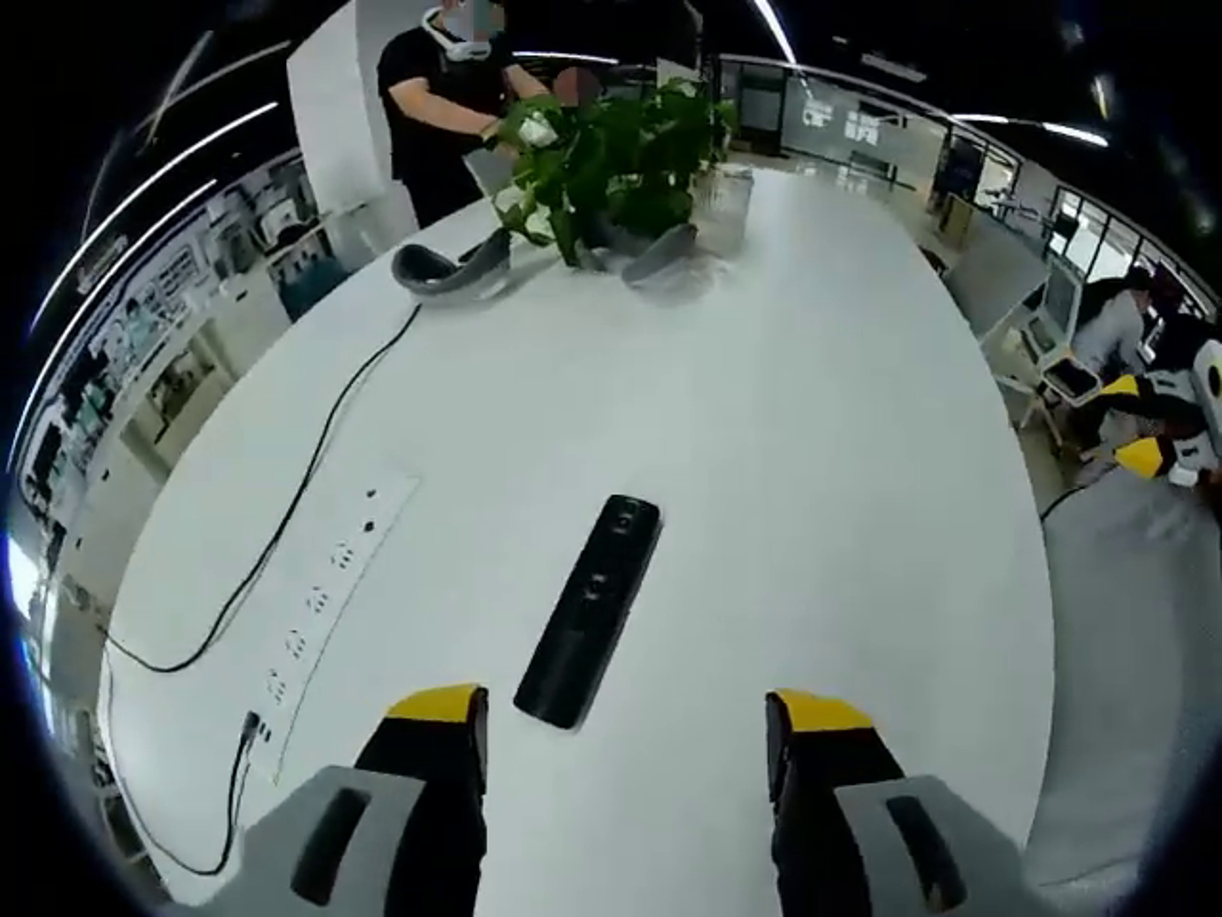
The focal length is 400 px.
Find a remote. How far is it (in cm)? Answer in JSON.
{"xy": [589, 612], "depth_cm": 22.6}
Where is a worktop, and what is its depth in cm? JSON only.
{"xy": [821, 440], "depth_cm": 30.5}
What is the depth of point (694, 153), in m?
0.390
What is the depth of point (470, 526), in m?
0.273
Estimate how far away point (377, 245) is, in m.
1.815
